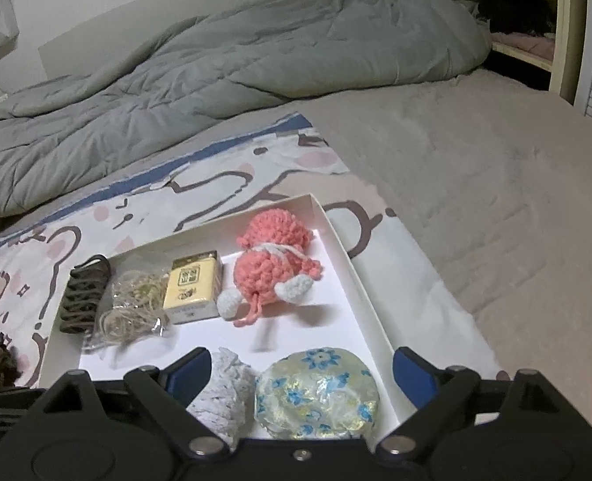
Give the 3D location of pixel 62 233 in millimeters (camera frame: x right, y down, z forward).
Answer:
(-417, -23, 479)

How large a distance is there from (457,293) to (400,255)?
0.238ft

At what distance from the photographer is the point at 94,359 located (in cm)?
29.3

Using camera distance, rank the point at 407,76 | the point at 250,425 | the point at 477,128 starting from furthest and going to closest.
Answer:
the point at 407,76 > the point at 477,128 > the point at 250,425

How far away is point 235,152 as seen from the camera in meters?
0.538

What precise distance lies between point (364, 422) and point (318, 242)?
8.41 inches

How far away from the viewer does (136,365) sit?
0.282m

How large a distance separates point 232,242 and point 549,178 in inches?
19.44

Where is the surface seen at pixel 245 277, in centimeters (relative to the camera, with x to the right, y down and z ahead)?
(-4.4, 3.2, 28.4)

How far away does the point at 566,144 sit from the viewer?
0.468 metres

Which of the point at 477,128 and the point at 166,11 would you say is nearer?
the point at 477,128

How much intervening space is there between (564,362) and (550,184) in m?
0.313

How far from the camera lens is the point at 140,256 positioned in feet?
1.146

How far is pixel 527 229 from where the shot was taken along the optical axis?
343mm

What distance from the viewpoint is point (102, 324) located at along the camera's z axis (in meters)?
0.280

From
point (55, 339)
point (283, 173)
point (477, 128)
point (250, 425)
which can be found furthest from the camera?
point (477, 128)

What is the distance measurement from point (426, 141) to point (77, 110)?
2.990 feet

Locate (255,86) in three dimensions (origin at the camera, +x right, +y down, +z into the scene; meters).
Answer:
(-0.095, -0.361, 0.702)

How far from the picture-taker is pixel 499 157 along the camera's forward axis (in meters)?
0.461

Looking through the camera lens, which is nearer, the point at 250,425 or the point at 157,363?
the point at 250,425

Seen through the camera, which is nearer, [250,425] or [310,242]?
[250,425]

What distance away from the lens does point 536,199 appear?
0.379m

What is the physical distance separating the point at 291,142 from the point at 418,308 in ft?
1.184
